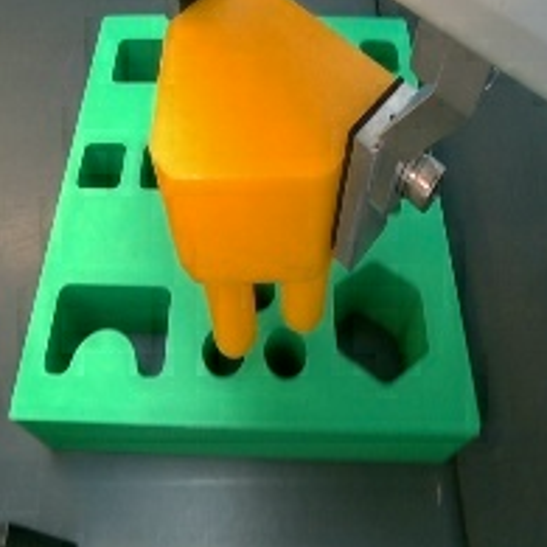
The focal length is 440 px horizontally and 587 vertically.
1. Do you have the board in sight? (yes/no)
Yes.
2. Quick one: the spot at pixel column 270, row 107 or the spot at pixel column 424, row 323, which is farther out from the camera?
The spot at pixel column 424, row 323.
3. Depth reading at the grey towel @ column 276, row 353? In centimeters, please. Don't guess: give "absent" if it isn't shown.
absent
